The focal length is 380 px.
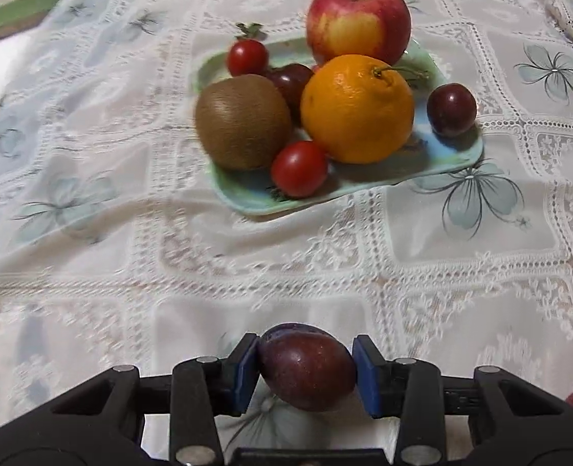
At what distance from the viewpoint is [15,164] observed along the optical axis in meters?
0.270

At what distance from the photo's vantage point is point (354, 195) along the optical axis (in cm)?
22.1

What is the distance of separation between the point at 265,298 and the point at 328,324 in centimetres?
3.6

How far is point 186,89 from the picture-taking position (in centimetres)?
26.8

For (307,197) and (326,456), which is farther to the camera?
(307,197)

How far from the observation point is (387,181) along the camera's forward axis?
22.9 centimetres

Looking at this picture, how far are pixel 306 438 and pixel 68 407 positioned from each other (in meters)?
0.129

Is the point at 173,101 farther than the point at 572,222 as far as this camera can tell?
Yes

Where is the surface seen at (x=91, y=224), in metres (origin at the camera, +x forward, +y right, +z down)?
(0.208, -0.117, -0.006)

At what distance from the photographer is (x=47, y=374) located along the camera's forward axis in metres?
0.171

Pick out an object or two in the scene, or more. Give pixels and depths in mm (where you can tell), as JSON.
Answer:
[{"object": "white lace tablecloth", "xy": [484, 278]}, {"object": "apple", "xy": [357, 23], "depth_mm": 216}, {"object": "dark purple plum", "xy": [306, 365], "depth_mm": 123}, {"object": "kiwi", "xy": [242, 120], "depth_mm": 210}, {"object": "green tray", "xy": [357, 181], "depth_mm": 232}, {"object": "small plum", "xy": [451, 109], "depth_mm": 232}]

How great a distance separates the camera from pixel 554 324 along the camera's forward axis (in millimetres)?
181

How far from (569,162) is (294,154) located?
217 millimetres

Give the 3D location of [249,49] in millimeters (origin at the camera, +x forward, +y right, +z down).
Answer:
(255, -28, -133)

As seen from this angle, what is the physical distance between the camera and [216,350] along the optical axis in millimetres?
183

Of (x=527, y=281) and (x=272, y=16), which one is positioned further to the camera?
(x=272, y=16)

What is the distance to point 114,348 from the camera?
0.590 ft

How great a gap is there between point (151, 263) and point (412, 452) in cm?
17.6
